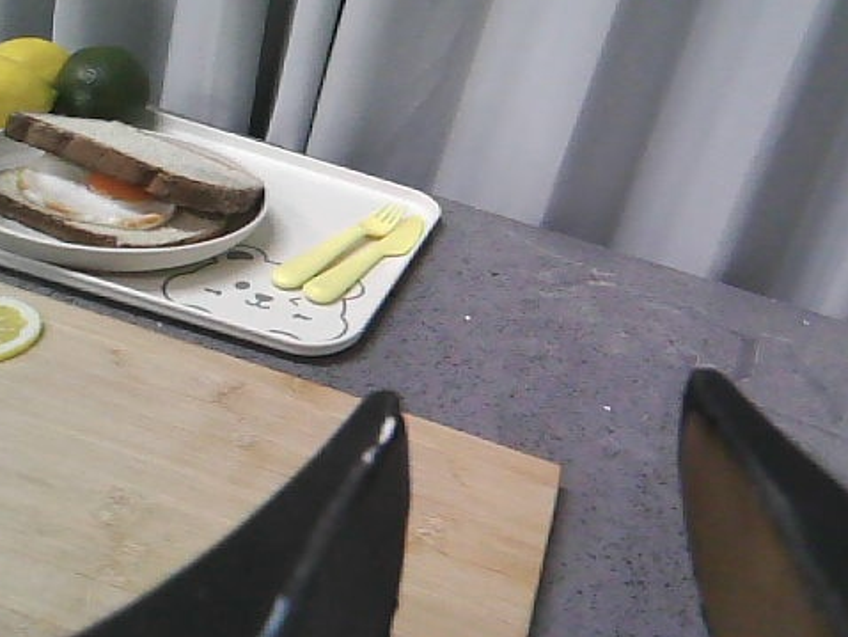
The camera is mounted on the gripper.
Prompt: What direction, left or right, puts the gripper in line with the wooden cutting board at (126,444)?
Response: left

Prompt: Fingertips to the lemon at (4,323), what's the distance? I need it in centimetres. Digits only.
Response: 42

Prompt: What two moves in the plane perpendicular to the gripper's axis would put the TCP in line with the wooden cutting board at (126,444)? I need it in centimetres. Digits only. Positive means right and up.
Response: -19, -17

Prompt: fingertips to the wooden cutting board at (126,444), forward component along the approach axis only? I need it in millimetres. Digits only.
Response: 232

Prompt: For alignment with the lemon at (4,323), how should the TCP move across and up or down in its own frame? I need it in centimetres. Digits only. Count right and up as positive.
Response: -27, -14

